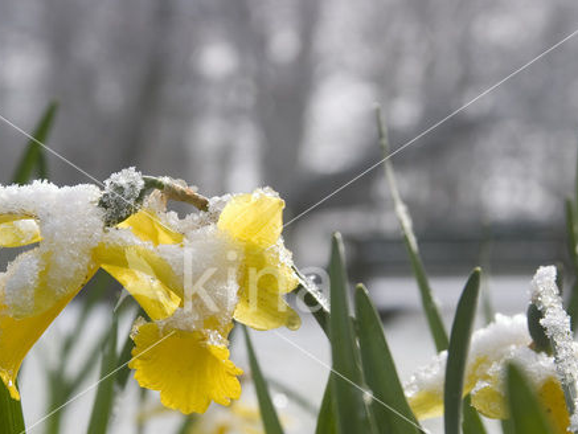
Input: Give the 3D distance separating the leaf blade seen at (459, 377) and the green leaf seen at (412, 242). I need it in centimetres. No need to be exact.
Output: 8cm.
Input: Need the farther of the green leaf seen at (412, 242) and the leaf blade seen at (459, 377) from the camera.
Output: The green leaf.
